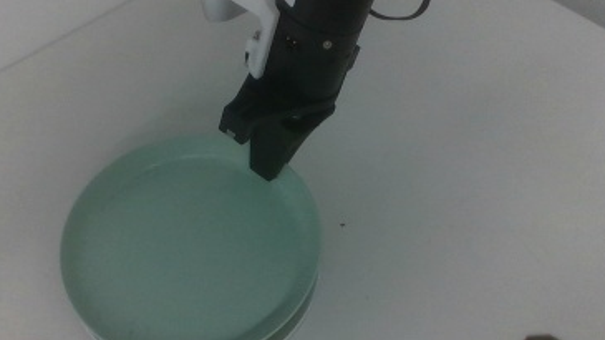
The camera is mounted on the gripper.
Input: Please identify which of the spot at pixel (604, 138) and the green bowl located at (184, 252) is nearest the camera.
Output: The green bowl located at (184, 252).
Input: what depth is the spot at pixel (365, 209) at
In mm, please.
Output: 608 mm.
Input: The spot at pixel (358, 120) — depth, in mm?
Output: 668 mm.
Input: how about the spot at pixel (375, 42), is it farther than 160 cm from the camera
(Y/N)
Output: N.
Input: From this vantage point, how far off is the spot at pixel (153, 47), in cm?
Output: 71.9 cm.
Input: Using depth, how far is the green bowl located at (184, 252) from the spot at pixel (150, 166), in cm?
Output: 8.4 cm.
